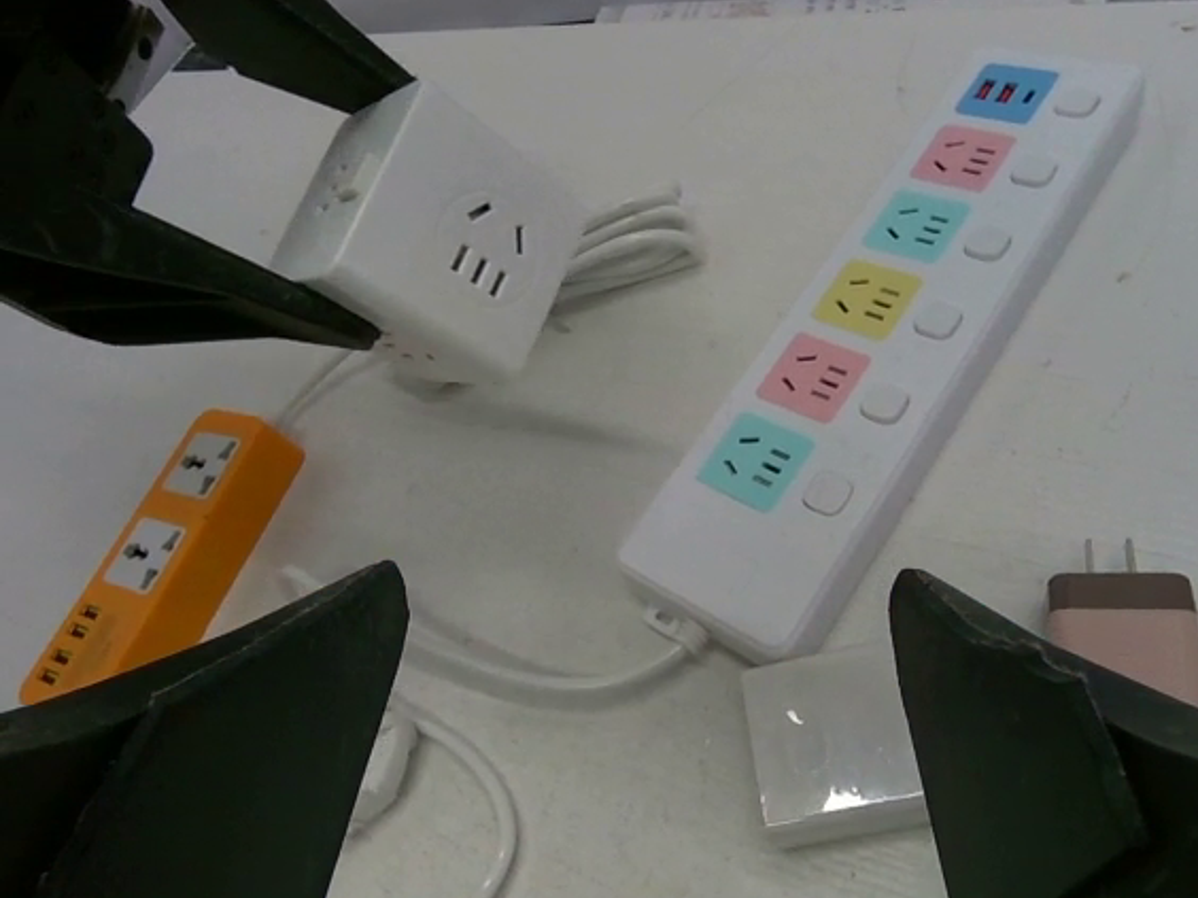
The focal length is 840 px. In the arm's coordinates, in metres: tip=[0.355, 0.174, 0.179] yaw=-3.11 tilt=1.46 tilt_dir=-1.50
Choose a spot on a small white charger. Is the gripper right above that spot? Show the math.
Small white charger: at (840, 750)
Spot straight below the gripper: (788, 774)
Gap right in the image ~ 0.016 m
Gap up in the image ~ 0.005 m
Image right, in the arm's axes = (cos(yaw), sin(yaw)) = (cos(-3.11), sin(-3.11)) = (-1.000, -0.032)
Image up, in the arm's axes = (-sin(yaw), cos(yaw)) = (0.032, -1.000)
Move = gap right * image right + gap up * image up = 0.016 * (-1.000, -0.032) + 0.005 * (0.032, -1.000) = (-0.016, -0.006) m
Target = tip + move = (0.355, 0.174) + (-0.016, -0.006) = (0.339, 0.168) m
Length of the move = sqrt((-0.016)**2 + (-0.006)**2) = 0.017 m
Lined up (within 0.02 m)? 0.017 < 0.02, so yes
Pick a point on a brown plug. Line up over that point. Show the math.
Brown plug: at (1126, 623)
Spot straight below the gripper: (788, 774)
Gap right in the image ~ 0.106 m
Gap up in the image ~ 0.037 m
Image right, in the arm's axes = (cos(yaw), sin(yaw)) = (cos(-3.11), sin(-3.11)) = (-1.000, -0.032)
Image up, in the arm's axes = (-sin(yaw), cos(yaw)) = (0.032, -1.000)
Move = gap right * image right + gap up * image up = 0.106 * (-1.000, -0.032) + 0.037 * (0.032, -1.000) = (-0.105, -0.040) m
Target = tip + move = (0.355, 0.174) + (-0.105, -0.040) = (0.250, 0.134) m
Length of the move = sqrt((-0.105)**2 + (-0.040)**2) = 0.112 m
Lined up before the move (within 0.02 m)? 0.112 >= 0.02, so no
